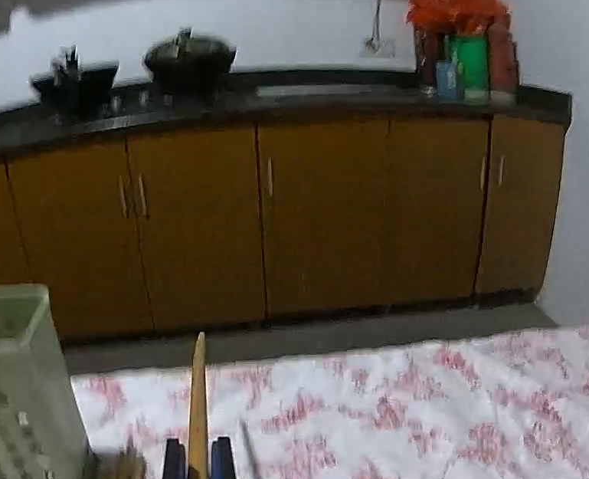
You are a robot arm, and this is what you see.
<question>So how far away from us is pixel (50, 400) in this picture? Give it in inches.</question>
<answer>9.1 in</answer>
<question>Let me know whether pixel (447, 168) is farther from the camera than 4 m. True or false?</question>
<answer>false</answer>
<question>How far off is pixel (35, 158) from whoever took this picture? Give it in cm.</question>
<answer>123.6 cm</answer>
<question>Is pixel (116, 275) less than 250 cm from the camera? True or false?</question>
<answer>true</answer>
